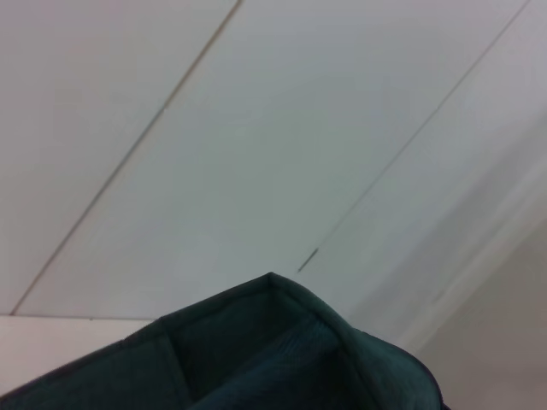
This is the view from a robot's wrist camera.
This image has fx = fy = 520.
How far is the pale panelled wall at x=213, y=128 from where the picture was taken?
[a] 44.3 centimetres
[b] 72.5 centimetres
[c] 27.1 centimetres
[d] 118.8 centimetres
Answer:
[a] 44.3 centimetres
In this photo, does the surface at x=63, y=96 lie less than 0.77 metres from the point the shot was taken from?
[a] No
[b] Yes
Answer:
[b] Yes
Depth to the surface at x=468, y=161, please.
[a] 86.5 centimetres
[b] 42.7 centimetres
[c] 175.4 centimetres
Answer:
[a] 86.5 centimetres
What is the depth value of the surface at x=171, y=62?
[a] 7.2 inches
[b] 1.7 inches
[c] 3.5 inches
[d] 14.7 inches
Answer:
[d] 14.7 inches
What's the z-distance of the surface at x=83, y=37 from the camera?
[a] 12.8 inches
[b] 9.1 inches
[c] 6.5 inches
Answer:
[a] 12.8 inches
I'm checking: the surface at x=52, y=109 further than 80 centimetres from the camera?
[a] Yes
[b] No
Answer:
[b] No
